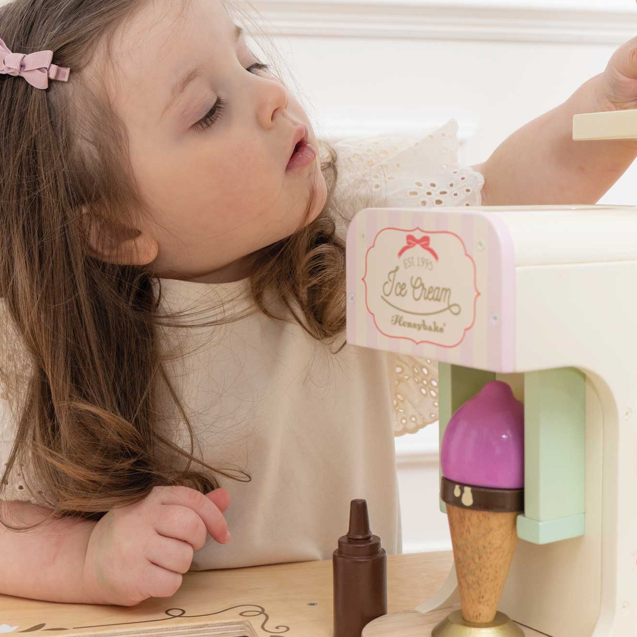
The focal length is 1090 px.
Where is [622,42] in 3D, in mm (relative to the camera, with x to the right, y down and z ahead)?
(455, -412, 1596)

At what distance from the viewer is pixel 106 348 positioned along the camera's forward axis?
817 millimetres

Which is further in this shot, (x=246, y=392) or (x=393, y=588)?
(x=246, y=392)

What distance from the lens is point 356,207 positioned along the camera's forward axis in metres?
0.96

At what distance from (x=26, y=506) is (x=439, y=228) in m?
0.42

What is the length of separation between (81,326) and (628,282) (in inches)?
16.8

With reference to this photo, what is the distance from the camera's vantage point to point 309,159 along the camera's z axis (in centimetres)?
82

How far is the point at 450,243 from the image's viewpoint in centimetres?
51

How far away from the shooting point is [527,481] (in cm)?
54

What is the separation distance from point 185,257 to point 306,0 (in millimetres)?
713

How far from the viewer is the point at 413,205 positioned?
0.94 meters

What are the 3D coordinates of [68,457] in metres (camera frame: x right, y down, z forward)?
(-0.17, 0.10, 0.77)

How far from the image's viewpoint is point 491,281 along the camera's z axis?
489 mm

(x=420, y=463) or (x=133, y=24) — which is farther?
(x=420, y=463)

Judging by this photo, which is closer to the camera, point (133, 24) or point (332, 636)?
point (332, 636)

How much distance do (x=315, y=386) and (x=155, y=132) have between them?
29 centimetres

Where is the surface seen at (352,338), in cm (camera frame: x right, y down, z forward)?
(2, 1, 58)

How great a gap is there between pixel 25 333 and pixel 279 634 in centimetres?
30

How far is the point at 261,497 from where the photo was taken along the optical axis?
3.03ft

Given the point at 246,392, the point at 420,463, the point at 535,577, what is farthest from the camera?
the point at 420,463

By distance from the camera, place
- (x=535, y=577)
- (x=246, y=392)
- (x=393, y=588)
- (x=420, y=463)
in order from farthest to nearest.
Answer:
(x=420, y=463) > (x=246, y=392) > (x=393, y=588) > (x=535, y=577)

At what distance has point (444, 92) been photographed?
5.09 ft

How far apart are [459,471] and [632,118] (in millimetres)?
208
